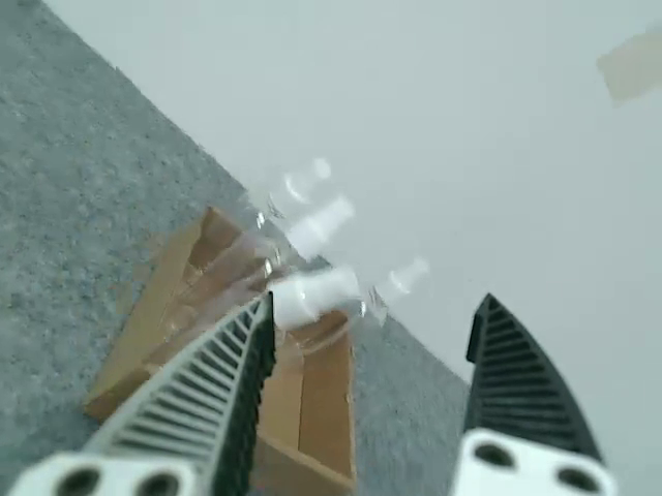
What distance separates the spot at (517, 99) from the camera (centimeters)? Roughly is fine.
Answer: 45 cm
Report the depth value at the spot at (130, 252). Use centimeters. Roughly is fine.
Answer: 32 cm
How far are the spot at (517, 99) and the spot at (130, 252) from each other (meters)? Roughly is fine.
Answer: 0.37 m
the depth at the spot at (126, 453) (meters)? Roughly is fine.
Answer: 0.08 m
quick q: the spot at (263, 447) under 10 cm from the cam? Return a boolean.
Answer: False
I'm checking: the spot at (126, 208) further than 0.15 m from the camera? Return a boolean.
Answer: True
